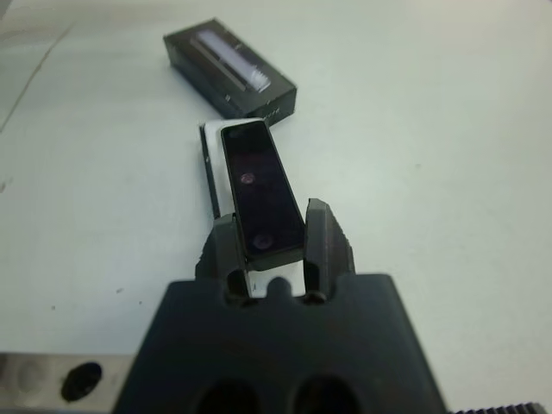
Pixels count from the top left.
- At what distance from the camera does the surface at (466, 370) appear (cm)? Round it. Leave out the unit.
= 15
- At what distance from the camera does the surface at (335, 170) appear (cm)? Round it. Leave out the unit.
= 20
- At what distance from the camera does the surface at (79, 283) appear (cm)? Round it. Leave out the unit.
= 14
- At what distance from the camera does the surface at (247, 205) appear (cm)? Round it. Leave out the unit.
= 14
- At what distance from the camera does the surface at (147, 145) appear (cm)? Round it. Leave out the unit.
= 19
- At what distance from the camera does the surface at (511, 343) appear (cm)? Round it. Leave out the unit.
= 16
